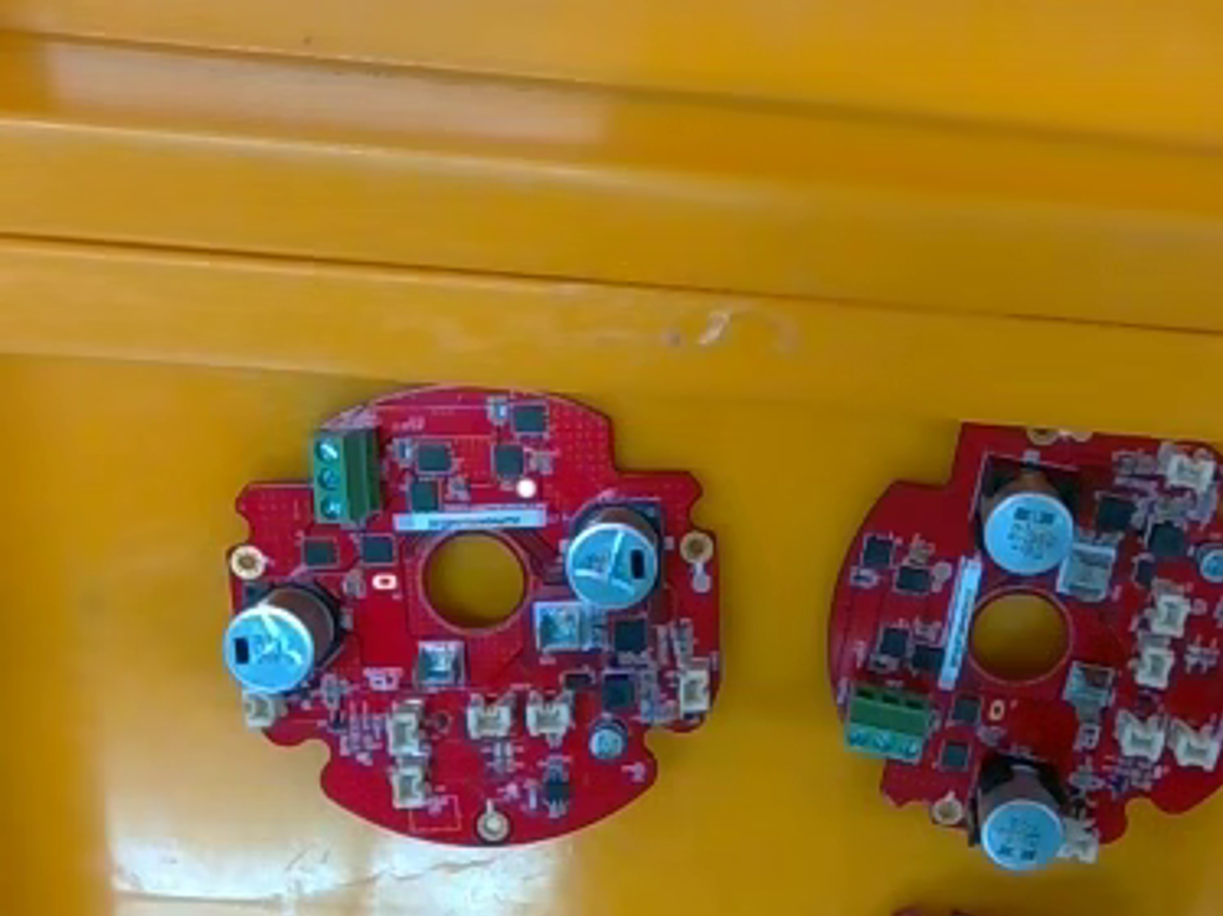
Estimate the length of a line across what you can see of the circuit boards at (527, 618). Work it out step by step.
Real size ≈ 8.7 cm
Edges: (233, 618), (714, 618)
Apparent size = 714 - 233 = 481 px
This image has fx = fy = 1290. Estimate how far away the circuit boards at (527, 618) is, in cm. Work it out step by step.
Depth = focal length · real size / apparent size = 1290 · 8.7 / 481 = 23.3 cm
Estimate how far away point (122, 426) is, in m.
0.237
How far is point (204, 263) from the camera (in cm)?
16.2
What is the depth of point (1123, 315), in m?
0.171
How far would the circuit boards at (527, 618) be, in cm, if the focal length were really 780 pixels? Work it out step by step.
Depth = focal length · real size / apparent size = 780 · 8.7 / 481 = 14.1 cm
